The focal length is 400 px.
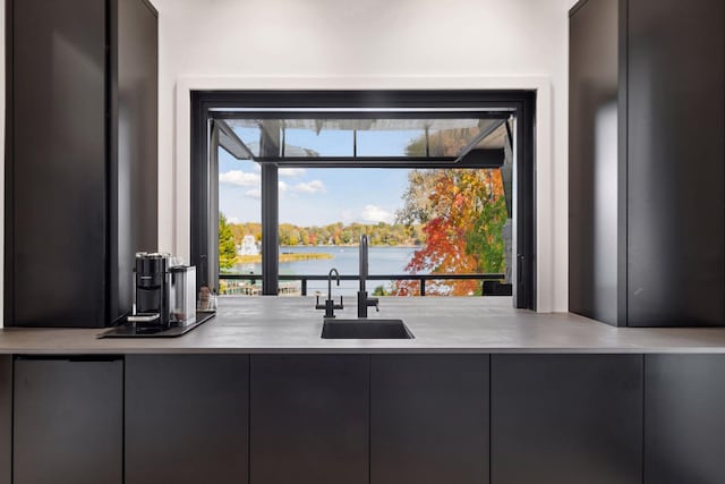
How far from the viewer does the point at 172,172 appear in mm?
2170

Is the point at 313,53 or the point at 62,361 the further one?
the point at 313,53

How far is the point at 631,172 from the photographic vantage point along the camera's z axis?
171 centimetres

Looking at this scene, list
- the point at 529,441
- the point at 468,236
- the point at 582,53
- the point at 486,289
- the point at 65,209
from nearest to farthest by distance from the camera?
the point at 529,441, the point at 65,209, the point at 582,53, the point at 486,289, the point at 468,236

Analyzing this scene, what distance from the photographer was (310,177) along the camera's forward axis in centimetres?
427

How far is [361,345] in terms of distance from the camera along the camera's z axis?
1379 mm

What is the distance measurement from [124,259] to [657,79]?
2.47 metres

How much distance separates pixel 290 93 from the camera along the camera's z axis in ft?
7.08

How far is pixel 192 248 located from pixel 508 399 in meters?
1.75

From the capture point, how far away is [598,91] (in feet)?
6.10

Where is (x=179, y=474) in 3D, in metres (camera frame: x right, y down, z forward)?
(-0.63, 0.80, 1.36)

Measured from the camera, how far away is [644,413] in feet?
4.47

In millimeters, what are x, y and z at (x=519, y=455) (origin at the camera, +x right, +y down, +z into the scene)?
(537, 729, 1355)

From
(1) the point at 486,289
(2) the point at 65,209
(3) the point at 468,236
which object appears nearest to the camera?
(2) the point at 65,209

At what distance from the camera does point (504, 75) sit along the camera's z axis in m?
2.11

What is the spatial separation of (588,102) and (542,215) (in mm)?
591

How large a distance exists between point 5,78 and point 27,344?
3.89ft

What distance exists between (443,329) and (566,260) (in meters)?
0.93

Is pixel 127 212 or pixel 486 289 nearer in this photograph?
pixel 127 212

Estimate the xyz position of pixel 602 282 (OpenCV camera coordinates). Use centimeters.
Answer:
(111, 19, 183)

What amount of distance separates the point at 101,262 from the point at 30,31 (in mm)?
1035

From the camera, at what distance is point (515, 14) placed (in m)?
2.12

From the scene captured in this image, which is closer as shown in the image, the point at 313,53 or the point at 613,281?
the point at 613,281
